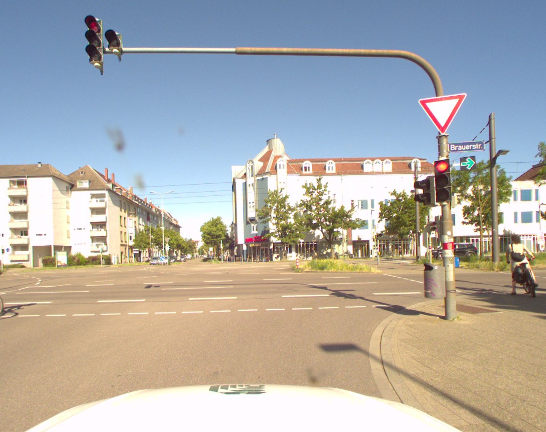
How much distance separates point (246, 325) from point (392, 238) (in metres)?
56.2

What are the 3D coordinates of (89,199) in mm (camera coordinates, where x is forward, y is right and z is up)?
(60008, -34056, 3122)

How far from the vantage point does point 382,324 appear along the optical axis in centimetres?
683

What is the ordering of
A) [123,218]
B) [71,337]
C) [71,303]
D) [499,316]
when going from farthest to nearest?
[123,218]
[71,303]
[499,316]
[71,337]

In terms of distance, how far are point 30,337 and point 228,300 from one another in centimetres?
548

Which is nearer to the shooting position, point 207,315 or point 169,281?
point 207,315

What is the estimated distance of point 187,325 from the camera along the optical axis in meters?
6.72

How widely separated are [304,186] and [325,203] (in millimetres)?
4434

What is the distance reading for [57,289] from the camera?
14.2m

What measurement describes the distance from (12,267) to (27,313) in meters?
52.2

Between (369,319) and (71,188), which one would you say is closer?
(369,319)

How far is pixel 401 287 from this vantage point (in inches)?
507

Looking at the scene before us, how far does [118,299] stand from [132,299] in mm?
636

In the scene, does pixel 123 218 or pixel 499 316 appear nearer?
pixel 499 316

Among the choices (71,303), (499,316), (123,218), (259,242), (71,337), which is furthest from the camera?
(123,218)

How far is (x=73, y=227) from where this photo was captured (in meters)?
59.0

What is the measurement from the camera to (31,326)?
21.7 feet

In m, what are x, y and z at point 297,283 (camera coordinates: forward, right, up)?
(14.62, 1.00, -2.89)

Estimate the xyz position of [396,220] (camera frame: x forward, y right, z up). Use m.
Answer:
(44.75, 15.04, -0.78)

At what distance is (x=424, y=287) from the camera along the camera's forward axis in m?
7.17

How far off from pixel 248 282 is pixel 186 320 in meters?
8.73

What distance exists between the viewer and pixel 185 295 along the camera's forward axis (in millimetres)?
11173

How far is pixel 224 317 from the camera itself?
7573 mm
